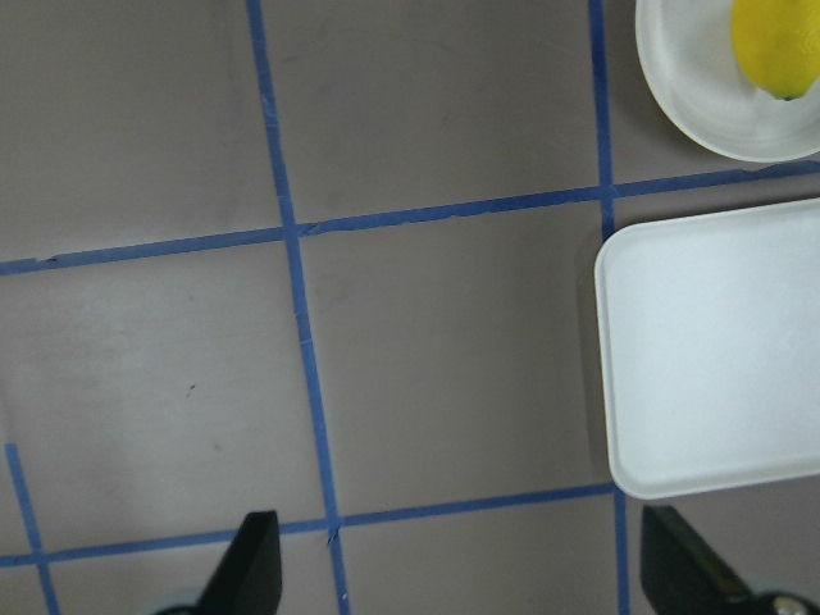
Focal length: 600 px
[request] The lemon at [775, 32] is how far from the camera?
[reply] 36.8 cm or so.
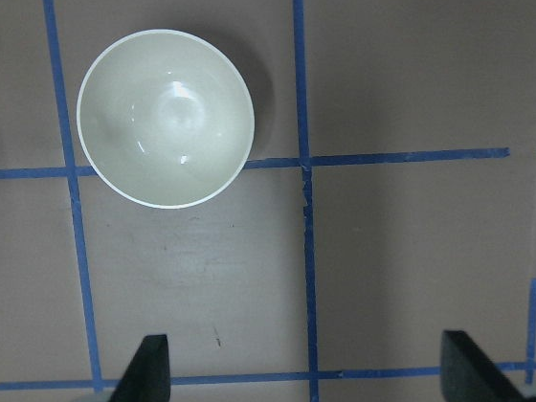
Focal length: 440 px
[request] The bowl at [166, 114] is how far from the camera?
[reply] 44.4 cm or so.
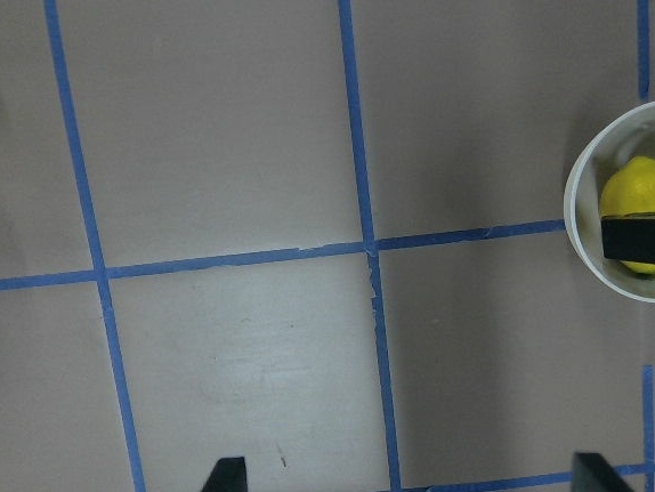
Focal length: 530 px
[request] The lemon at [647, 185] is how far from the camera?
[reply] 40.3 cm or so.
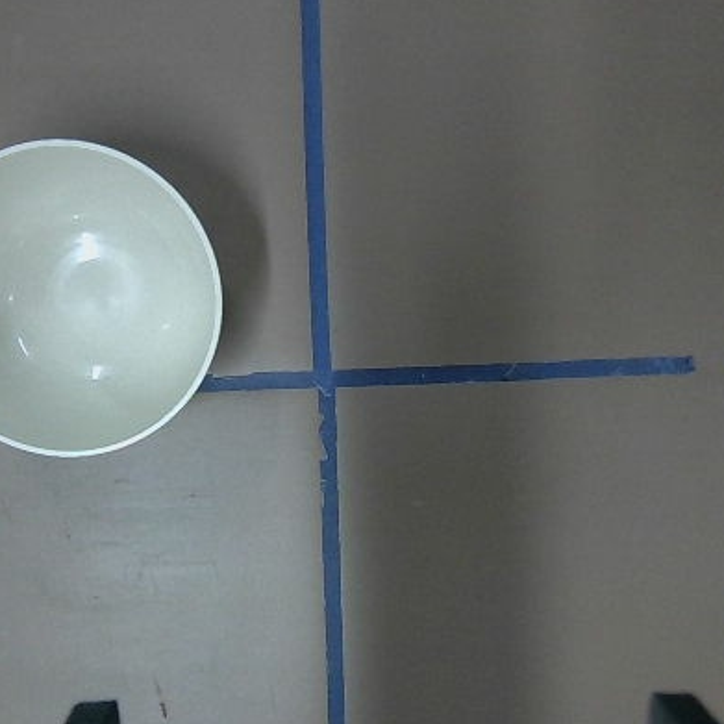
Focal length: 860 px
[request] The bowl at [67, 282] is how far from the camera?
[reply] 47.6 cm or so.
